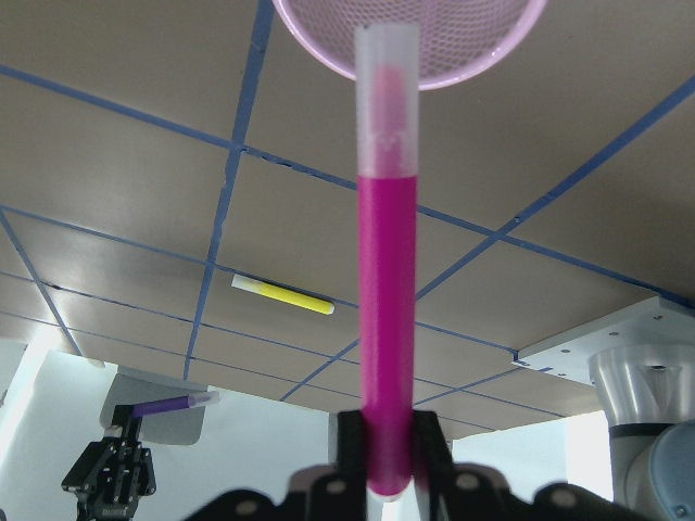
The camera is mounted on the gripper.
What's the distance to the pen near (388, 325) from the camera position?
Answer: Looks like 13.1 centimetres.
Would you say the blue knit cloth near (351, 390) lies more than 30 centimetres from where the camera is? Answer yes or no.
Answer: I don't see a blue knit cloth.
